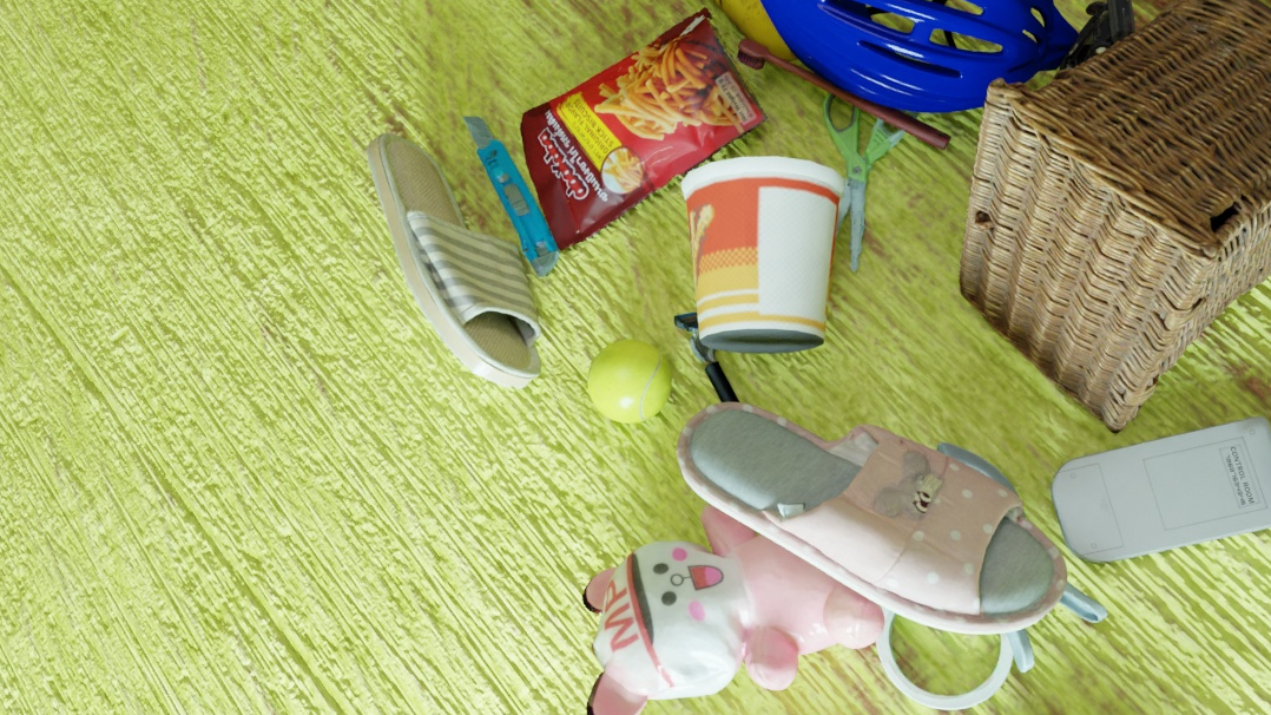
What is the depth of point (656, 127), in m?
0.89
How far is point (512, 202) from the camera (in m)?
0.94
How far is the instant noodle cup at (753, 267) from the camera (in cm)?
81.7
